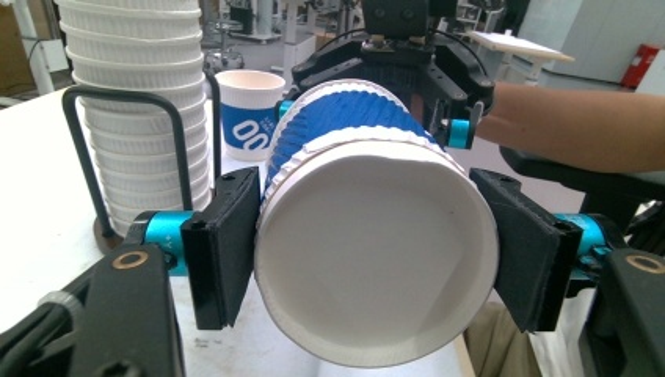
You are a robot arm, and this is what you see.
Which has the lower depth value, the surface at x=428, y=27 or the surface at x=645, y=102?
the surface at x=428, y=27

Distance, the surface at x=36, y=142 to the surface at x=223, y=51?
approximately 337.1 centimetres

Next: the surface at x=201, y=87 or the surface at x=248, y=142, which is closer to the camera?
the surface at x=201, y=87

